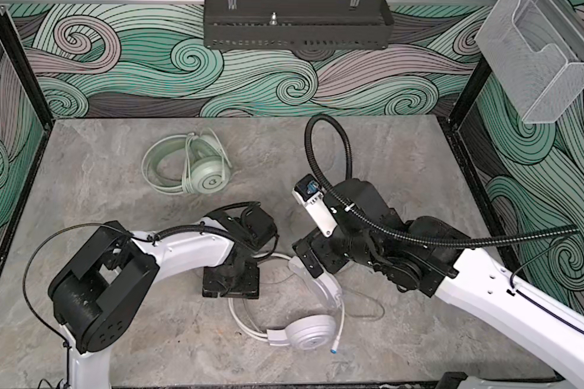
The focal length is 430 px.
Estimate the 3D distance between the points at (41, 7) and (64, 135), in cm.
35.3
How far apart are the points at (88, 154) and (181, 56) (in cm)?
36.5
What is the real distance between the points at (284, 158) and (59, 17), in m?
0.665
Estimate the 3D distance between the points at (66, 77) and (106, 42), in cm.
16.5
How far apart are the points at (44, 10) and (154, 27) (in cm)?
26.3
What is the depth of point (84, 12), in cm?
103.4
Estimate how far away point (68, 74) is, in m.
1.176
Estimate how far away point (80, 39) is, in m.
1.099
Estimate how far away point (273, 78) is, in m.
1.197
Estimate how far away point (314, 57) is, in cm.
114.2
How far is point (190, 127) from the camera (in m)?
1.242
